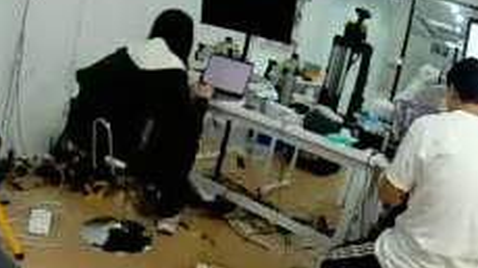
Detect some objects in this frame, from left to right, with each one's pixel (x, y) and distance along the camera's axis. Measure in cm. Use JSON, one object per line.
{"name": "laptop", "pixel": [229, 77], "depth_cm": 228.7}
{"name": "white desk", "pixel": [362, 169], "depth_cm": 167.1}

